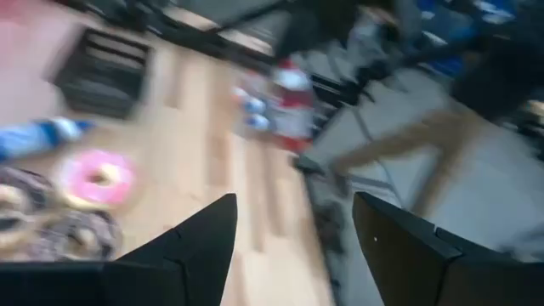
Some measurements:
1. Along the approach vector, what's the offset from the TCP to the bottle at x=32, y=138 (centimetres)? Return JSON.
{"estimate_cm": 20.4}
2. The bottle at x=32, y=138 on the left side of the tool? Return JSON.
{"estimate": true}
